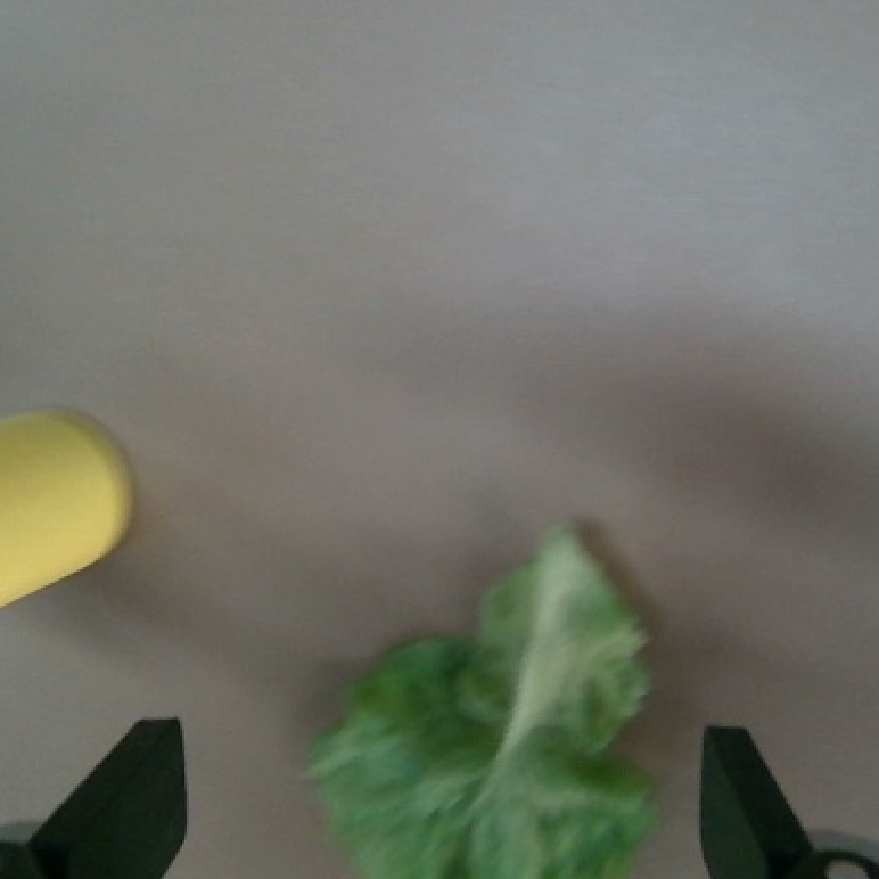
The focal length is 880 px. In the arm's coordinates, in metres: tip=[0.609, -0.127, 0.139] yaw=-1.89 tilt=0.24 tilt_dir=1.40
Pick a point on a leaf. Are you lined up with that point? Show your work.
Leaf: pixel (499, 775)
Spot straight below the gripper: (562, 556)
Offset right in the image ≈ -0.022 m
Offset up in the image ≈ -0.078 m
Image right, in the arm's axes = (cos(yaw), sin(yaw)) = (cos(-1.89), sin(-1.89)) = (-0.314, -0.949)
Image up, in the arm's axes = (-sin(yaw), cos(yaw)) = (0.949, -0.314)
Move = offset right × image right + offset up × image up = -0.022 × (-0.314, -0.949) + (-0.078) × (0.949, -0.314) = (-0.067, 0.045) m
New position = tip + move = (0.609, -0.127) + (-0.067, 0.045) = (0.542, -0.082) m
Length of the move = √((-0.067)² + 0.045²) = 0.081 m
Lined up (within 0.02 m)? 0.081 ≥ 0.02, so no
